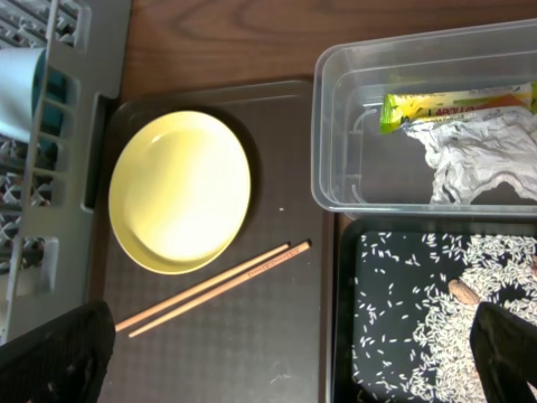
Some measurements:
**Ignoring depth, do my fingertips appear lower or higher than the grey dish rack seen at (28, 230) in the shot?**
Lower.

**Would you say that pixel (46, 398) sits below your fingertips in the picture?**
Yes.

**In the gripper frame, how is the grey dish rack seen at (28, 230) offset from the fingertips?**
Left by 10.6 in, down by 4.4 in and forward by 9.9 in.

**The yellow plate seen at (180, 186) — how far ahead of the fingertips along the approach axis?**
12.6 in.

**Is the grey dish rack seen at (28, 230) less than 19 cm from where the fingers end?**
No.

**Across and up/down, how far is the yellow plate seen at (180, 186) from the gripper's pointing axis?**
Left by 5.0 in and down by 3.6 in.

